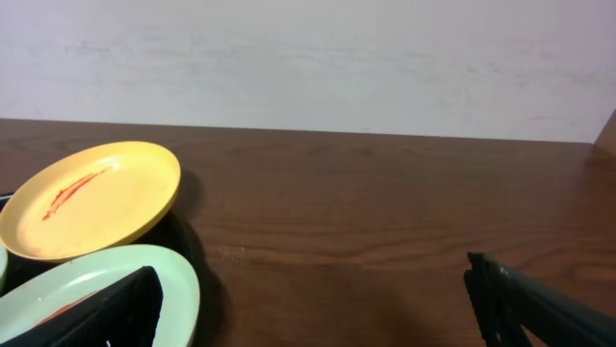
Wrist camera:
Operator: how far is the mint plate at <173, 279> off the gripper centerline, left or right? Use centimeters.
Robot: left: 11.2 cm
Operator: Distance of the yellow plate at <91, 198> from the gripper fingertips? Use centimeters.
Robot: around 36.6 cm
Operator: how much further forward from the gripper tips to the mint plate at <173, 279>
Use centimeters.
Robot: around 12.8 cm
